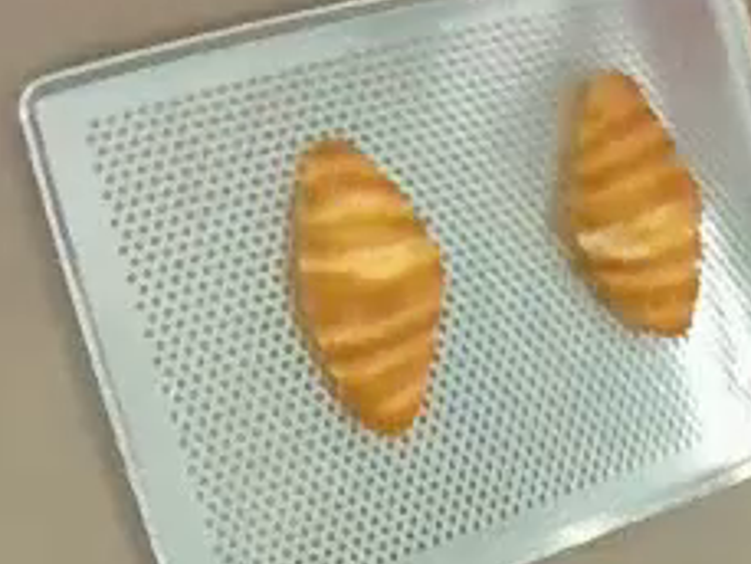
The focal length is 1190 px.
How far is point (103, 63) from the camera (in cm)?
52.6
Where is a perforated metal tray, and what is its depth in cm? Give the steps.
Pixel: (303, 529)
Edge pixels: (366, 1), (529, 562)
Apparent size = sqrt((529 - 366)^2 + (562 - 1)^2) = 584 px
True size ≈ 31.0 cm
Distance = focal length * true size / apparent size = 1190 * 31.0 / 584 = 63.2 cm
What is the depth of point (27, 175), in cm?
52.4
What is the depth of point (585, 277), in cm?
64.5
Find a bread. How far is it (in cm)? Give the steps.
Pixel: (368, 270)
Edge pixels: (367, 159), (367, 424)
Apparent size = 424 - 159 = 265 px
True size ≈ 12.9 cm
Distance = focal length * true size / apparent size = 1190 * 12.9 / 265 = 57.9 cm
